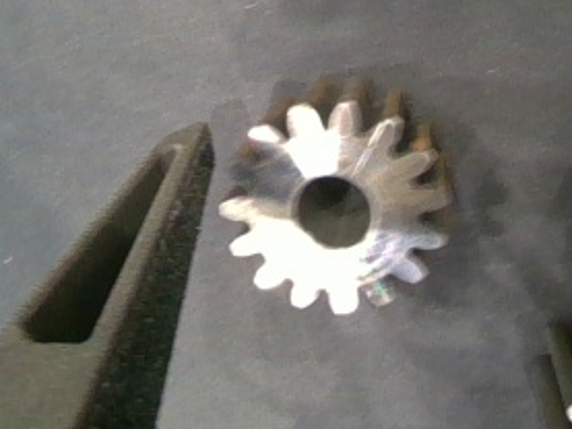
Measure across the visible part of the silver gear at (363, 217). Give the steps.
True size ≈ 3.8 cm
Opposite edges: (239, 169), (439, 247)
Size in pixels = sqrt((439 - 239)^2 + (247 - 169)^2) = 215 px
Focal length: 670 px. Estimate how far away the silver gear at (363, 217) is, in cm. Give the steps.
Distance from the camera = focal length * true size / size in pixels = 670 * 3.8 / 215 = 11.8 cm
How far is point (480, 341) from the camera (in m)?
0.161
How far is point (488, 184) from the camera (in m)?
0.149
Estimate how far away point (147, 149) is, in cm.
15.2
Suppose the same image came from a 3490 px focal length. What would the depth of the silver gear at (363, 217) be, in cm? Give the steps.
Distance from the camera = focal length * true size / size in pixels = 3490 * 3.8 / 215 = 61.7 cm
